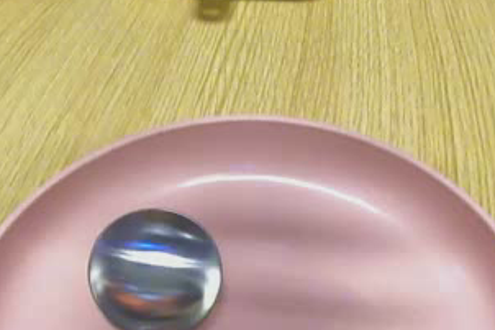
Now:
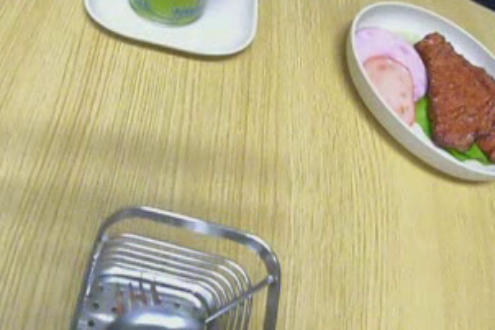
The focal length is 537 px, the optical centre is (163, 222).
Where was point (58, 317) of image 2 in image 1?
out of view
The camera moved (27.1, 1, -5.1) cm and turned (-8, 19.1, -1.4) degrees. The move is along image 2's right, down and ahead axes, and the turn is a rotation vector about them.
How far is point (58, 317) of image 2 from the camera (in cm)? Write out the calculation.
Match in image 1: out of view, so can't triangulate
Depth ≈ 28.6 cm
